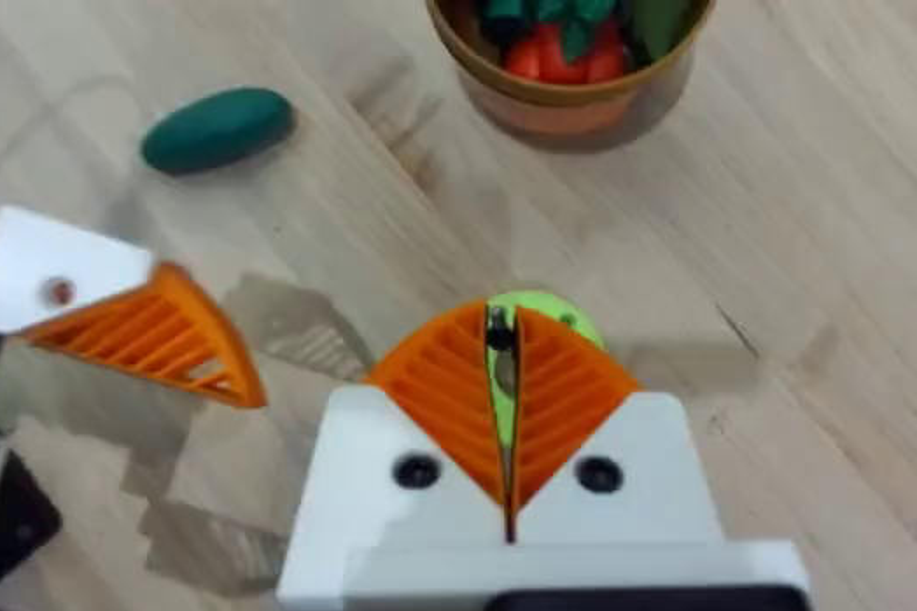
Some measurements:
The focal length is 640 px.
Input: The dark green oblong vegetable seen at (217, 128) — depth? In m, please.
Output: 0.358 m
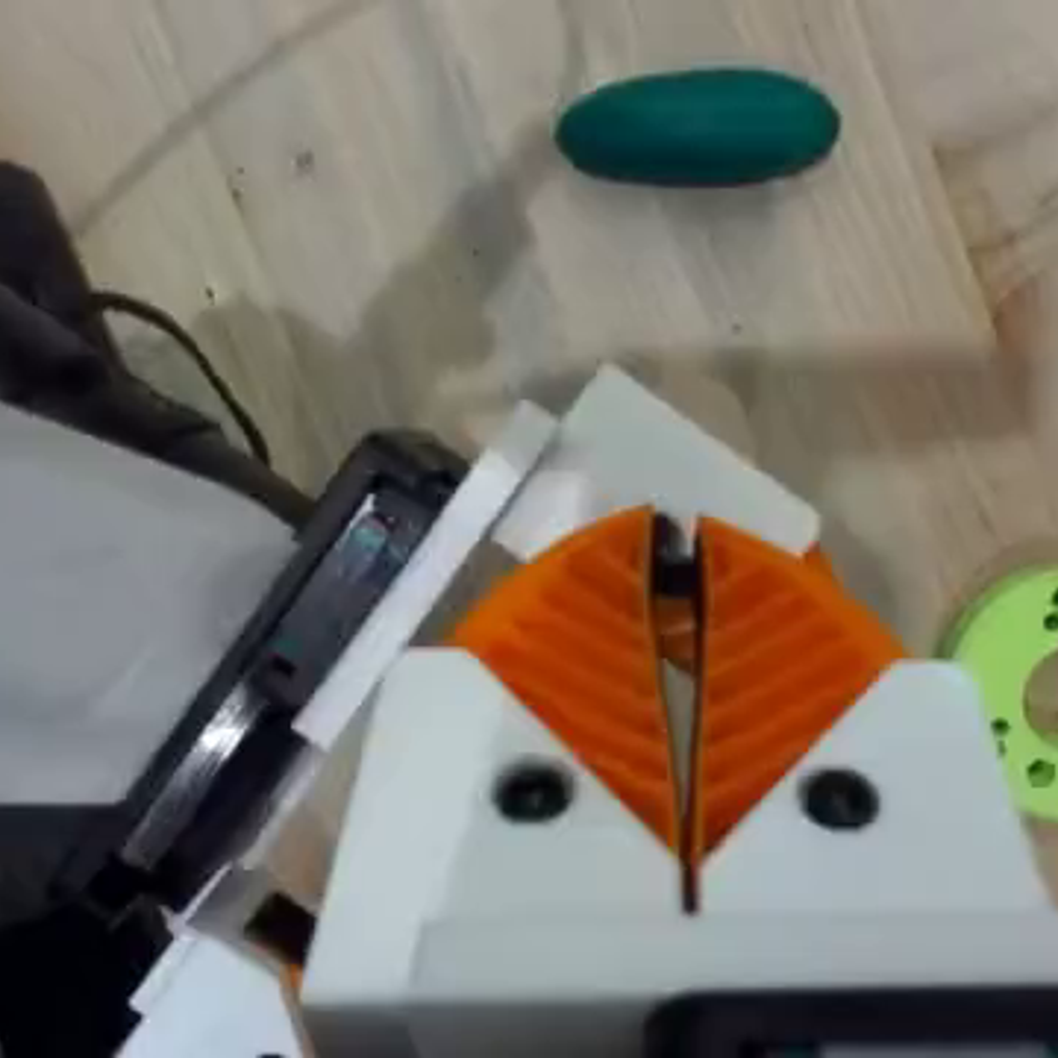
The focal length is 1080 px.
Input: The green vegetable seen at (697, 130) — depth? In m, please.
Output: 0.334 m
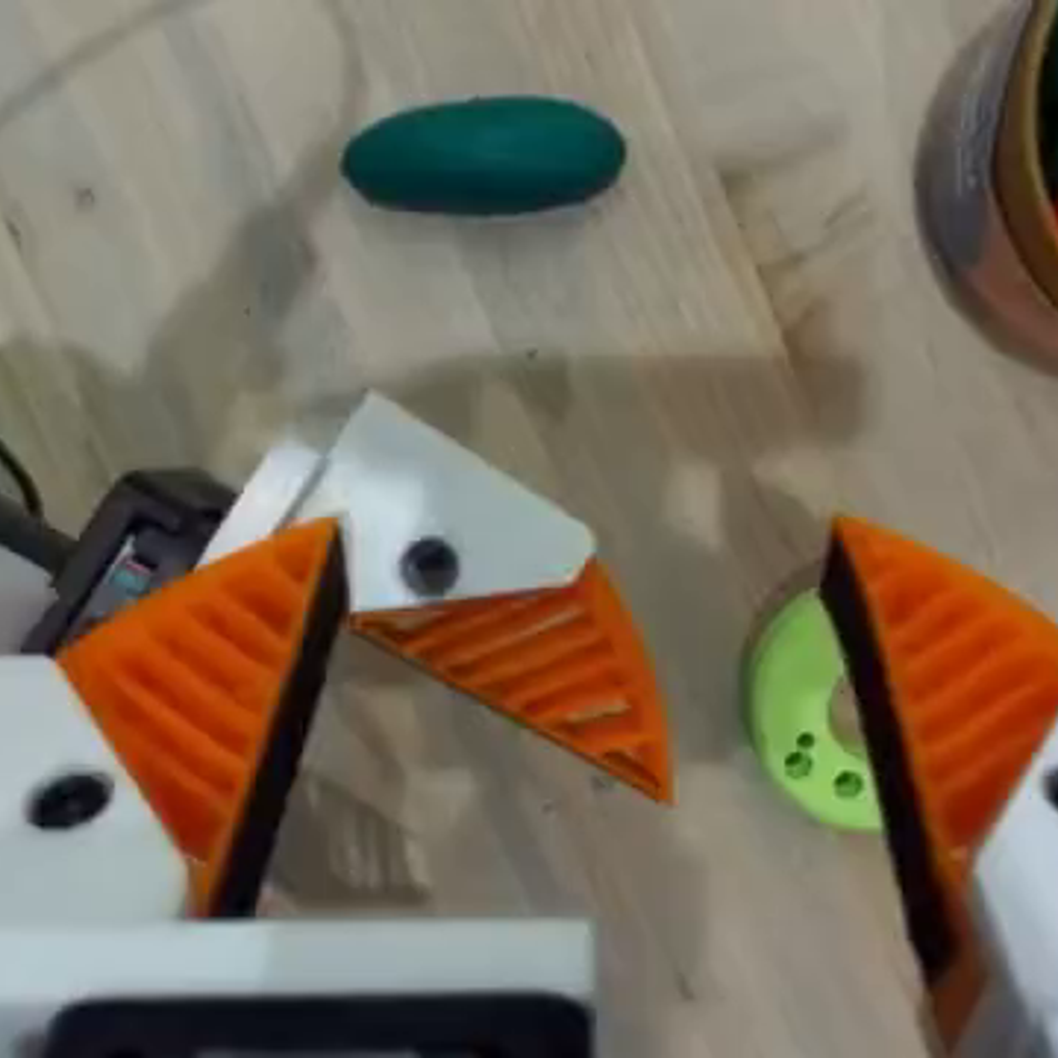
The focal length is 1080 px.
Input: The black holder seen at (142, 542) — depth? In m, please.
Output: 0.187 m
